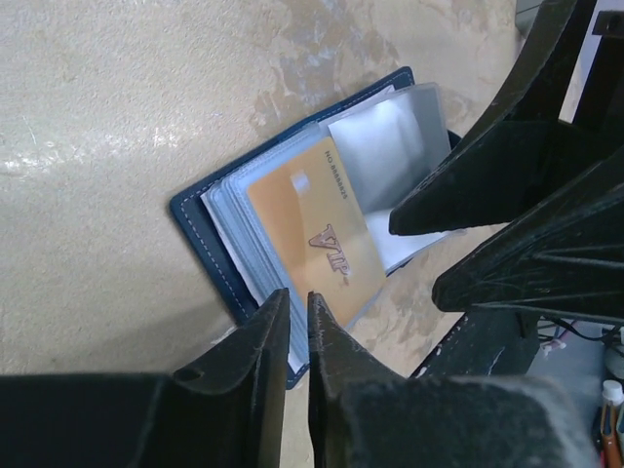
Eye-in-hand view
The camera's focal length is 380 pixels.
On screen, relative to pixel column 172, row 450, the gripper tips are higher.
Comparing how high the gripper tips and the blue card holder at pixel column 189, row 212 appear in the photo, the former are lower.
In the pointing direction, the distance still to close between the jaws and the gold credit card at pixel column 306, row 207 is 4.2 centimeters.
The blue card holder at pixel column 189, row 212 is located 5.3 centimeters from the end effector's fingertips.
